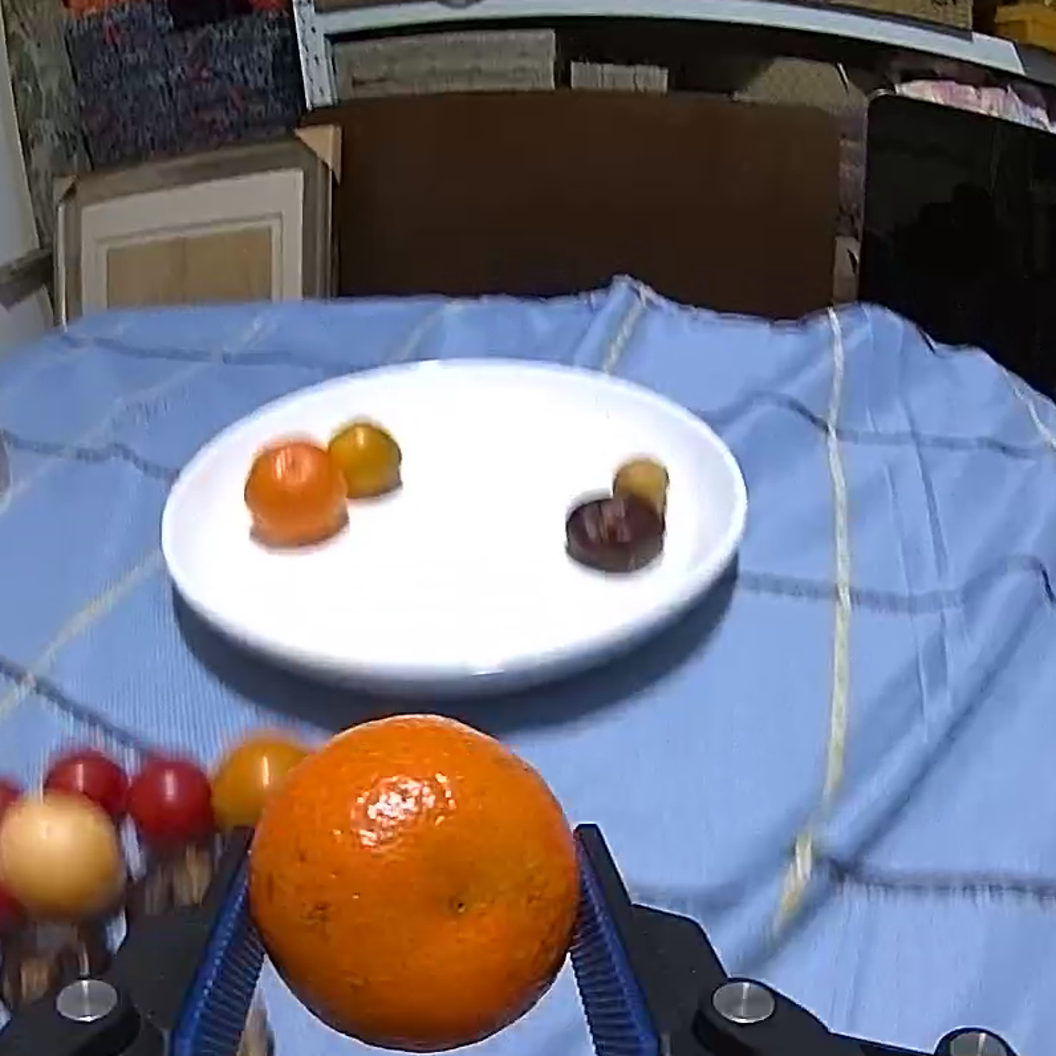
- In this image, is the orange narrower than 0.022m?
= no
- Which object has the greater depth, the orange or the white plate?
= white plate
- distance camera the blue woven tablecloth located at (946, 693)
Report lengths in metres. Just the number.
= 0.243
